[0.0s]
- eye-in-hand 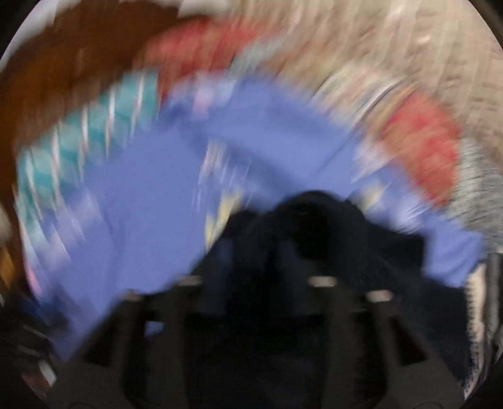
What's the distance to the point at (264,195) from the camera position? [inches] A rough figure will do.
14
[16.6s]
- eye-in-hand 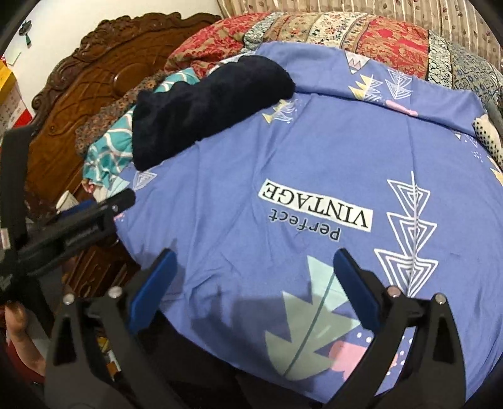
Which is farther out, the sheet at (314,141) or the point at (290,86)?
point at (290,86)
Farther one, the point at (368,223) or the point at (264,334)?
point at (368,223)
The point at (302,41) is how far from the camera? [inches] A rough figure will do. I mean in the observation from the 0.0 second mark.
17
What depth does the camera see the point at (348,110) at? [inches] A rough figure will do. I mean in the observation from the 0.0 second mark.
14
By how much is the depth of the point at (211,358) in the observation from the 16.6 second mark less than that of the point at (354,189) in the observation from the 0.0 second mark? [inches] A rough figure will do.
7
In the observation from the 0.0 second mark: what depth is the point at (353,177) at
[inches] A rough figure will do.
14
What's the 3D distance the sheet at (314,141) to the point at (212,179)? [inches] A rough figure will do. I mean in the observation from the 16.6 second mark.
8
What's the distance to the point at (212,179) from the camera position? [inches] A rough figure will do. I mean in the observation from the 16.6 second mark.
13
